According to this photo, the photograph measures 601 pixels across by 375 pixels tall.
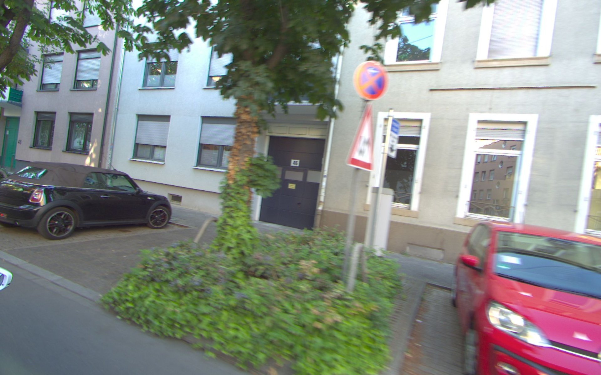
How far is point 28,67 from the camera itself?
794cm

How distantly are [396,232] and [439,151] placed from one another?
2408mm

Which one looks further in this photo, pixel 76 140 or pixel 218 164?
pixel 76 140

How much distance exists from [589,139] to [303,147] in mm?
7452

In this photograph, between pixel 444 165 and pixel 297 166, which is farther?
pixel 297 166

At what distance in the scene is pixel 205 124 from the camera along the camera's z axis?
11870mm

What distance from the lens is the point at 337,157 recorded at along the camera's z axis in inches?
375

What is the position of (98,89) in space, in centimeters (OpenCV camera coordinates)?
(-957, -481, 1455)

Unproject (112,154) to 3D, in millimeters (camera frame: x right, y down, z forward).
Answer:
(-8506, -1778, 13851)

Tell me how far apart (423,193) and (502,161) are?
755 cm

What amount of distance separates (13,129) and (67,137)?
6130 millimetres

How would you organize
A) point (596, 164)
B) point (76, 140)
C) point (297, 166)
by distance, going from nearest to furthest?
1. point (596, 164)
2. point (297, 166)
3. point (76, 140)

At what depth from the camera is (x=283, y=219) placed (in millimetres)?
10960

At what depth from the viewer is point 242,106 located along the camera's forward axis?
3.72m

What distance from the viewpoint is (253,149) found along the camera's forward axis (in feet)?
12.9

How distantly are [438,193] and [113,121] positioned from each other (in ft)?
45.5

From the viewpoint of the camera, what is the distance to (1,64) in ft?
21.3

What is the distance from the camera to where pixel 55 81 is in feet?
54.0

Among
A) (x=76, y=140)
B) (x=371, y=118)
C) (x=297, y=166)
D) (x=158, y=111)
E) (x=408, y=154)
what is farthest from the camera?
(x=76, y=140)

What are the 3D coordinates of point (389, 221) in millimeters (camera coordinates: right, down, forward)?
(1750, 487, 6199)

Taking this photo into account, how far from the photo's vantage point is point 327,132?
32.2ft

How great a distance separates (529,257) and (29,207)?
27.7 feet

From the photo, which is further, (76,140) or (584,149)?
(76,140)
